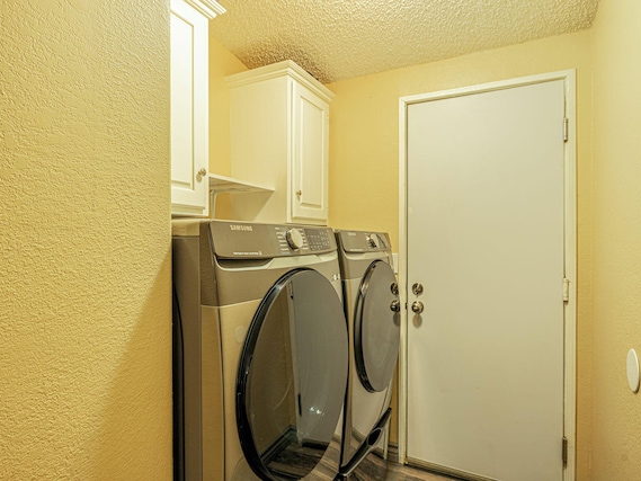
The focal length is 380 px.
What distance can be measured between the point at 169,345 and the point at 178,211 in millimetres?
734

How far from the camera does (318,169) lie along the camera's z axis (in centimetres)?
237

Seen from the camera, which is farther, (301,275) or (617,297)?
(617,297)

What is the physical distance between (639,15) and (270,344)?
146 centimetres

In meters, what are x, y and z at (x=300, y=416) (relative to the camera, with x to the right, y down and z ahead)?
(-0.05, 0.47, 1.01)

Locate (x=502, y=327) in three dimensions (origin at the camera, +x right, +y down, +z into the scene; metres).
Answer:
(1.00, 0.47, 2.07)

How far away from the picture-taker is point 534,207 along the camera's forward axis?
2.01 m

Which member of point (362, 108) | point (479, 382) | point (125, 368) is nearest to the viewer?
point (125, 368)

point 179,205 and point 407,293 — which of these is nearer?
point 179,205

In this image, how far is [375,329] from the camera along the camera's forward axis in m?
1.63

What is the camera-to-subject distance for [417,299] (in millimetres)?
2276

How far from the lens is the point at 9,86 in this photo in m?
0.55

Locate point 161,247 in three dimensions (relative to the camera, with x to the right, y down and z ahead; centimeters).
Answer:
(-34, 1, 82)

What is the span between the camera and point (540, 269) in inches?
78.9

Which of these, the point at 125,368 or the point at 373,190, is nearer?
the point at 125,368

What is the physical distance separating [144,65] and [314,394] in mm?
931

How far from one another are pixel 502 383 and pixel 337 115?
6.31 feet

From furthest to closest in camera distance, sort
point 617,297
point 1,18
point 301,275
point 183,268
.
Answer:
point 617,297, point 301,275, point 183,268, point 1,18

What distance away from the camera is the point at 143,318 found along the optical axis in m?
0.77

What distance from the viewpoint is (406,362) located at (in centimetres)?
229

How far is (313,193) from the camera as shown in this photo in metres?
2.32

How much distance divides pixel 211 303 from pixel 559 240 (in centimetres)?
187

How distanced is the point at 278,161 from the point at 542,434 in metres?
2.01
